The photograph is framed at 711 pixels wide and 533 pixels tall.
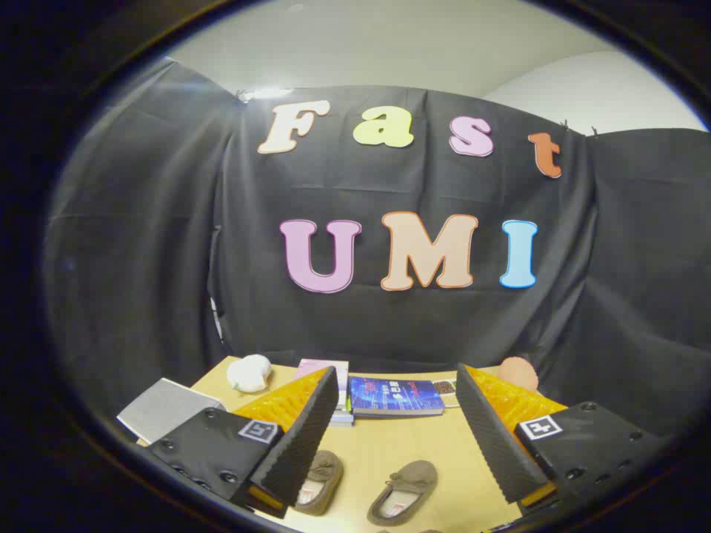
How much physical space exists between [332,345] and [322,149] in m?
0.91

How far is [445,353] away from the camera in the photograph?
0.92 m

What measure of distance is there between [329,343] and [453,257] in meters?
0.64

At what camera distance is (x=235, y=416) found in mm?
73

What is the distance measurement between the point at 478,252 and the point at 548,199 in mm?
482

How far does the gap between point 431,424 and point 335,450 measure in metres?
0.28

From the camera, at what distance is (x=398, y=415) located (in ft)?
1.77

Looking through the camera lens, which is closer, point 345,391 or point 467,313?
point 345,391

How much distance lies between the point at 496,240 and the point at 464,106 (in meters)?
0.74

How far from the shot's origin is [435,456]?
1.210ft

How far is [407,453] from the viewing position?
394 mm

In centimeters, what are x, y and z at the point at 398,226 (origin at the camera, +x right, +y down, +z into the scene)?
(15.6, -17.2, 87.7)

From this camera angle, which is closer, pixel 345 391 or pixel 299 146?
pixel 345 391

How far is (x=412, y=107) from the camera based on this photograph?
0.81m

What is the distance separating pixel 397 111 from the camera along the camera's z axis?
2.682ft

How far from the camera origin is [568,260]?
0.82 m

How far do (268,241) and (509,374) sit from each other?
1.05m

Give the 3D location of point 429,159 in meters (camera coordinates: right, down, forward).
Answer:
(0.271, -0.488, 0.838)

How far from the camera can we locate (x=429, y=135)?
825mm

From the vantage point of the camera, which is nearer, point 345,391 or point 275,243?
point 345,391

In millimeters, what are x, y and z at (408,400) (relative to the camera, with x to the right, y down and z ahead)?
(129, 428, 566)
